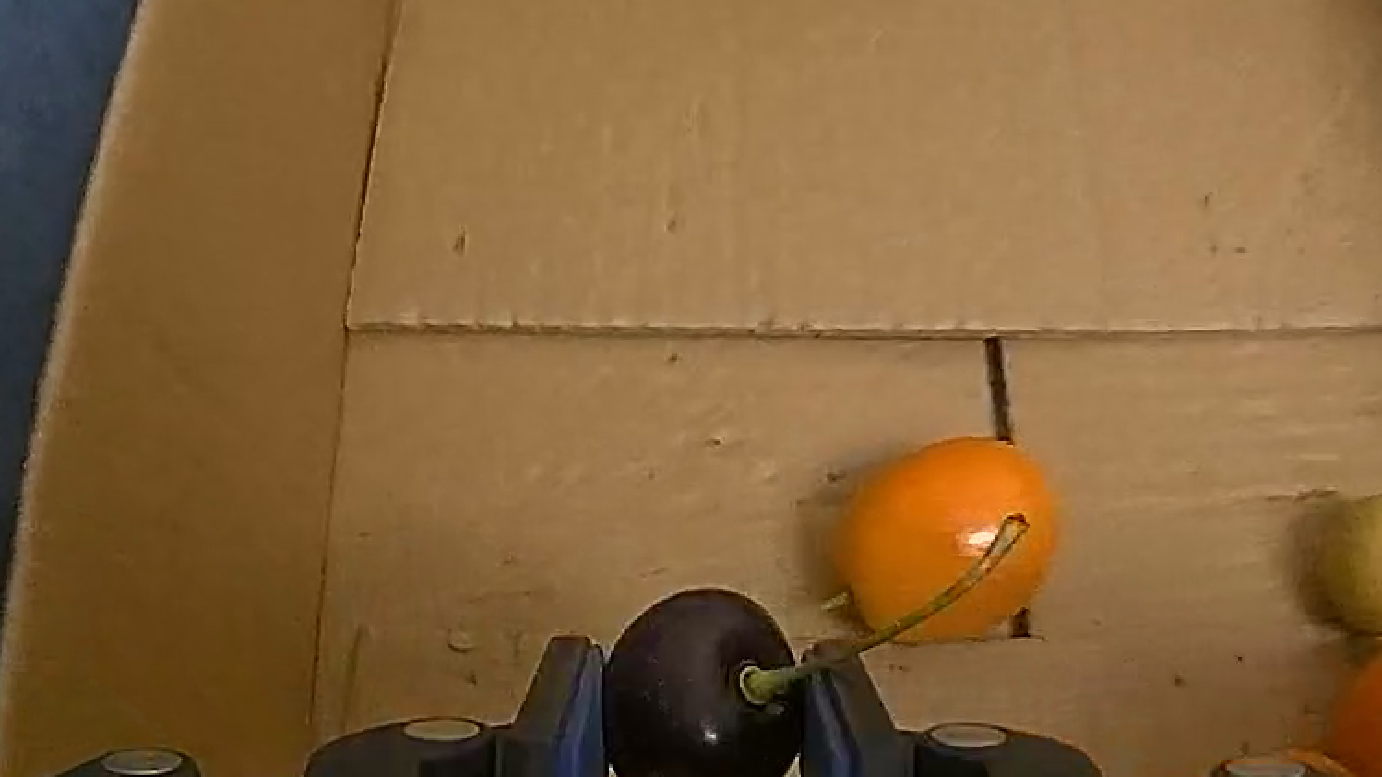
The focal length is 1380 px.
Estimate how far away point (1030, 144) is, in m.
0.300
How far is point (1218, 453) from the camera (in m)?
0.266
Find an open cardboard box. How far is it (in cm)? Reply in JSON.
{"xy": [233, 69], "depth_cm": 22.2}
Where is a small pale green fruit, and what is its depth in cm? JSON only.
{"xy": [1381, 561], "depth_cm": 23.3}
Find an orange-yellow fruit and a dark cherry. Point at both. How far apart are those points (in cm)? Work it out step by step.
Orange-yellow fruit: pixel (947, 534), depth ≈ 23.4 cm
Dark cherry: pixel (694, 718), depth ≈ 13.0 cm
Gap across the image ≈ 4.3 cm
Depth gap = 23.4 - 13.0 = 10.4 cm
Straight-line distance = sqrt(gap across the image^2 + depth gap^2) = sqrt(4.3^2 + 10.4^2) = 11.3 cm
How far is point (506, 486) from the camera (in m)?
0.267
